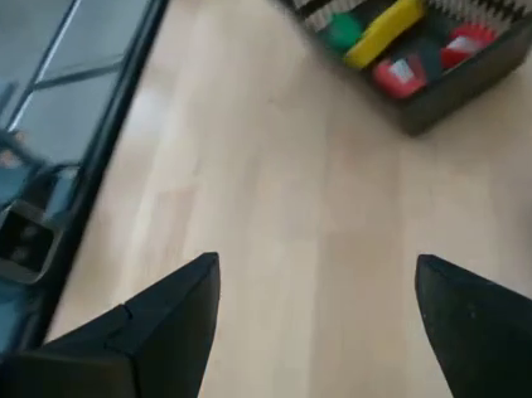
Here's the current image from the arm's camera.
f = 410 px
(1) which way from the jaws is the yellow stapler seen at (x=404, y=14) in the image, right or left?
Solution: right
(2) In the image, which vertical direction moves the gripper away from the black basket seen at (x=509, y=4)?
Solution: down
(3) Is it left or right that the black basket seen at (x=509, y=4) needs to move in order to be horizontally centred in the image?
Solution: left
